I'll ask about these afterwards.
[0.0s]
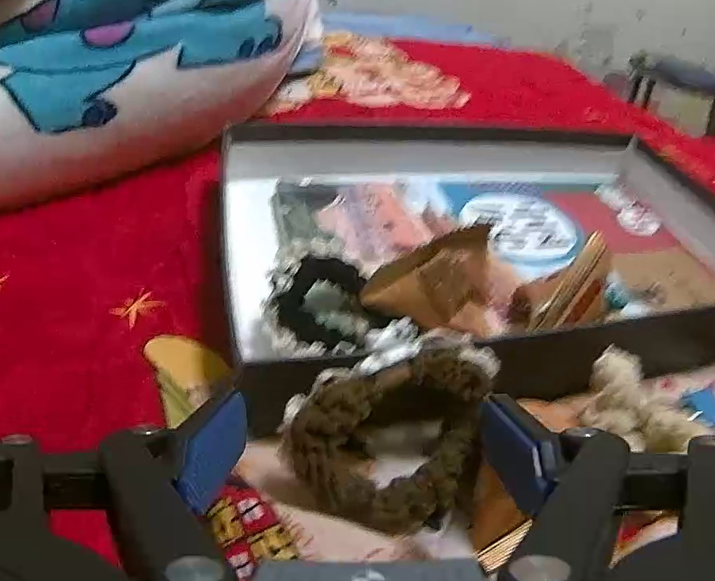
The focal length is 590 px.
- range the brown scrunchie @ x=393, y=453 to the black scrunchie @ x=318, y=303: 2.9 inches.
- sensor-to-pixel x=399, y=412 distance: 8.4 inches.
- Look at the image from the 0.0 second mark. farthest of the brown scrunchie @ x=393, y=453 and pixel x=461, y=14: Pixel x=461, y=14.
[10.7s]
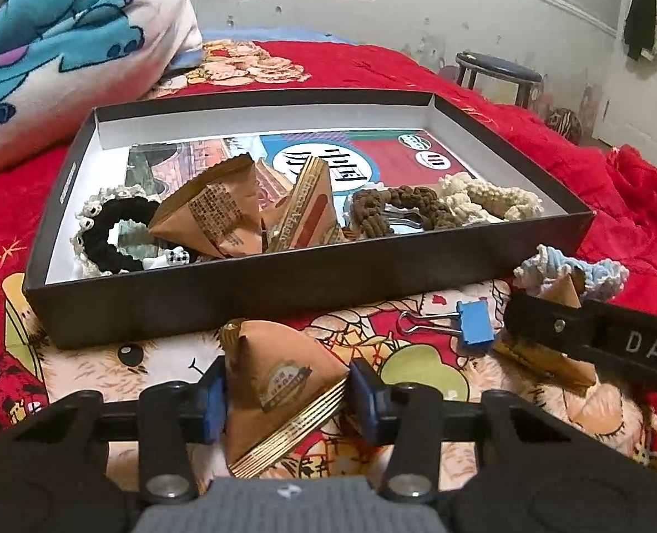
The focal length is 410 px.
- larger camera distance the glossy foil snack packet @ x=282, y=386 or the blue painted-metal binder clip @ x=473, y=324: The blue painted-metal binder clip.
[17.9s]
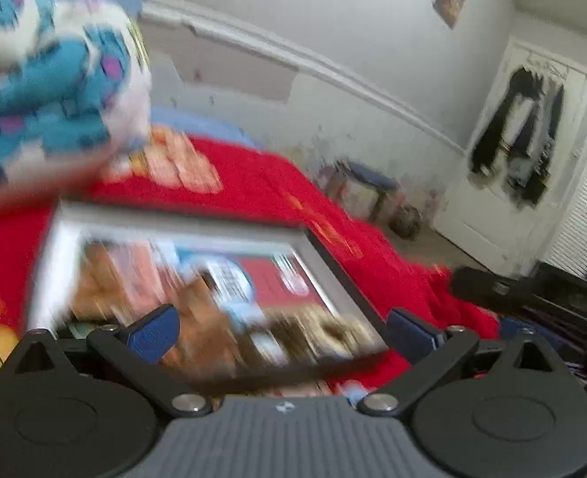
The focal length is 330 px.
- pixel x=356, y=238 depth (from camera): 23.6 inches.
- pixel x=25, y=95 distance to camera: 9.6 inches.
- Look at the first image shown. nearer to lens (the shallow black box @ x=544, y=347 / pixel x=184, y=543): Pixel x=184, y=543.
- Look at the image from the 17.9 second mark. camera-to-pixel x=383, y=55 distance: 60.2 inches.
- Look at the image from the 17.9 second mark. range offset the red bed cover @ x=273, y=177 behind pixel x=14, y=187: 17.9 inches.
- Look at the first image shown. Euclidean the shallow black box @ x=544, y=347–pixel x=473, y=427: 1.8 inches.
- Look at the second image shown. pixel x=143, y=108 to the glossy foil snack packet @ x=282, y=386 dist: 11.1 inches.
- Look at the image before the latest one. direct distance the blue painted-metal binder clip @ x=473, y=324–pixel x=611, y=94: 122.6 inches.
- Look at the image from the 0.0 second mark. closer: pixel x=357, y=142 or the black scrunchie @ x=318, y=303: The black scrunchie @ x=318, y=303.
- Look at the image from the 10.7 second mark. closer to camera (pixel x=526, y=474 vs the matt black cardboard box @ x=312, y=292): Pixel x=526, y=474.
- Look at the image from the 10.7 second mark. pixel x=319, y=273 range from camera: 7.0 inches.
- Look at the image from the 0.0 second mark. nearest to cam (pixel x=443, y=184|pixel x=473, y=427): Pixel x=473, y=427.
